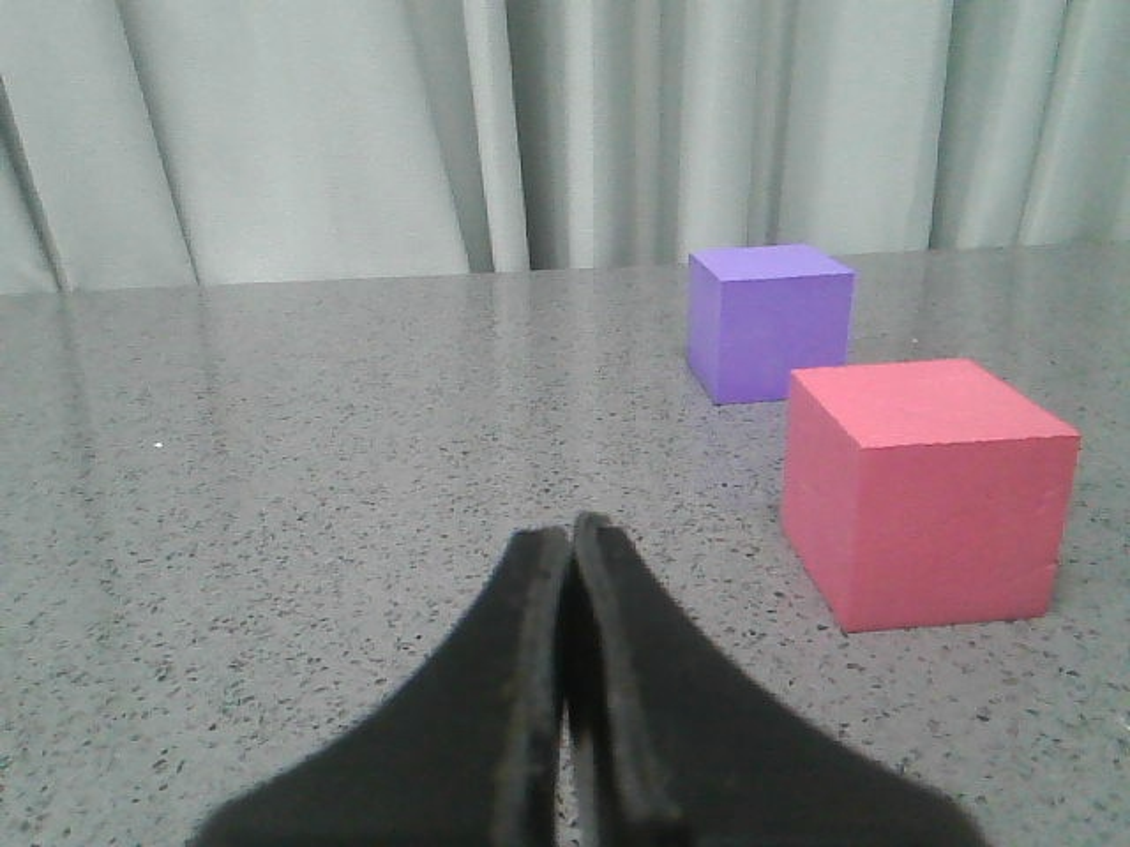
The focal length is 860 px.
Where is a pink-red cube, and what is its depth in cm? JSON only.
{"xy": [927, 475], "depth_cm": 23.1}
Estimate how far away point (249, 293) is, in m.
0.610
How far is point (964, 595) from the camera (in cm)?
24.6
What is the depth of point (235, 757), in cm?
21.3
